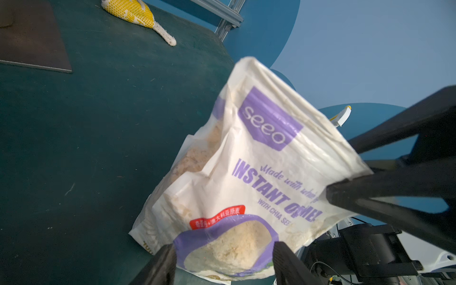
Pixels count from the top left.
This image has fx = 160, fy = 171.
- What distance lies between the bag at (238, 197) and the tips of the gripper in millimeters? Answer in JSON.
- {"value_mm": 26}
